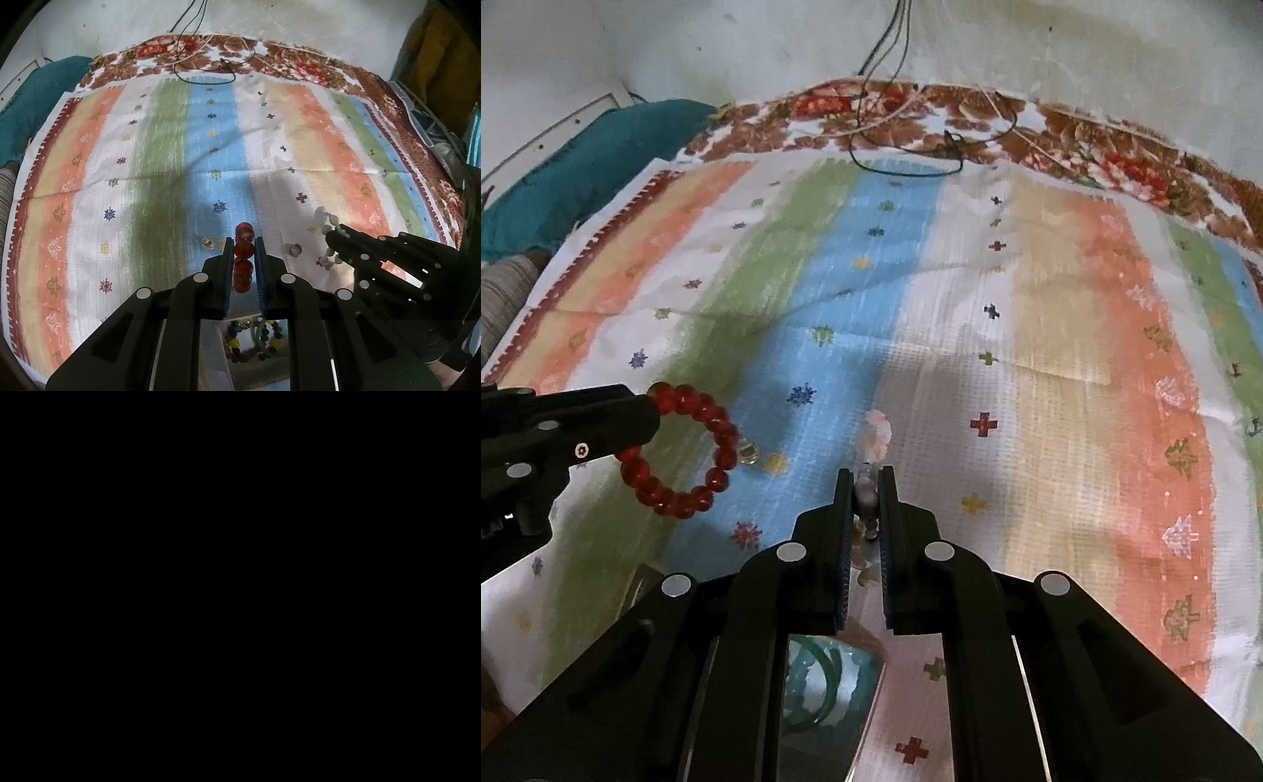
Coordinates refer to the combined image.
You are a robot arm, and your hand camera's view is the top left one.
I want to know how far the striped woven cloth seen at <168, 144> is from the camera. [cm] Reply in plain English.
From where the picture was taken, the striped woven cloth seen at <168, 144> is about 33.2cm away.
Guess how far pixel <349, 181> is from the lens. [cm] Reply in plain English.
The camera is separated from pixel <349, 181> by 36.2cm.
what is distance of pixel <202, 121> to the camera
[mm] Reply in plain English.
The z-distance from the camera to pixel <202, 121> is 377mm.
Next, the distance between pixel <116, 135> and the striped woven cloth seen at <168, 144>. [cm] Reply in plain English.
The straight-line distance between pixel <116, 135> and the striped woven cloth seen at <168, 144> is 14.0cm.
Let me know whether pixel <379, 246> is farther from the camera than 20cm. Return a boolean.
False
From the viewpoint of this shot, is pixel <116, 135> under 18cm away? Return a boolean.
False
